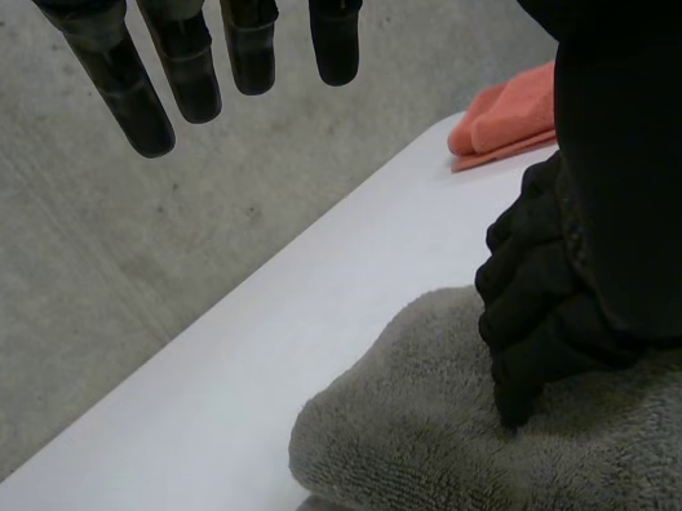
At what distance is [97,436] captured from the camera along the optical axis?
0.543m

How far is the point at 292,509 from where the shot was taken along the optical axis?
0.978 ft

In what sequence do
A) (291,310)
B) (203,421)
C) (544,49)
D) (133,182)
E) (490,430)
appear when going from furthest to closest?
(544,49) → (133,182) → (291,310) → (203,421) → (490,430)

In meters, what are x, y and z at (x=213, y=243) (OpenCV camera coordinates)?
(-0.184, -0.018, 0.738)

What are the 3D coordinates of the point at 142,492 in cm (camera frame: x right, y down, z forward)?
(-15.7, 18.8, 39.8)

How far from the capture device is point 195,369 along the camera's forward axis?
21.91 inches

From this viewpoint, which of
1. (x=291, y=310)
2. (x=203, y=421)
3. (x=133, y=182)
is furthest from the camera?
(x=133, y=182)

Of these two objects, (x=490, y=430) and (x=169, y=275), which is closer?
(x=490, y=430)

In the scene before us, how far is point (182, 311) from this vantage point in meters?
0.711

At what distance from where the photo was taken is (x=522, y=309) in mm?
183

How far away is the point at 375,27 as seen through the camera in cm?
90.9

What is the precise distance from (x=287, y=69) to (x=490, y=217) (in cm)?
46.8

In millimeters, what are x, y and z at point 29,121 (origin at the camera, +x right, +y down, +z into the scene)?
(-372, -159, 608)

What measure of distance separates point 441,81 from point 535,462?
36.80 inches

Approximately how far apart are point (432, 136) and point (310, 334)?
1.825 ft

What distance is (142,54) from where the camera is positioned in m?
0.677

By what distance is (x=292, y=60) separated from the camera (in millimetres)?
814

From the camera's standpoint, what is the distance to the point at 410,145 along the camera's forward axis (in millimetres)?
942

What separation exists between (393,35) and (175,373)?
2.314 feet

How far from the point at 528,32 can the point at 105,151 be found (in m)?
0.974

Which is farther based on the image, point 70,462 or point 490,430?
point 70,462

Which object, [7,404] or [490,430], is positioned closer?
[490,430]

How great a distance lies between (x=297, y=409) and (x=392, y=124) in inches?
26.21
